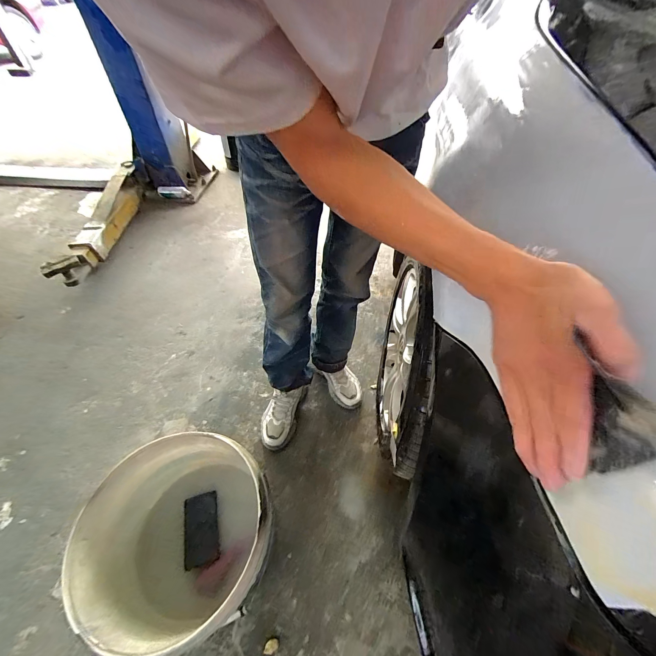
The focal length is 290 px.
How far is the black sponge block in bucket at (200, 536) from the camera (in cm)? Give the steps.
Endpoints: (202, 493), (202, 569)
True size ≈ 16.3 cm
Size in pixels = 569 − 493 = 76 px
Distance = focal length × true size ÷ size in pixels = 290 × 16.3 ÷ 76 = 62.2 cm
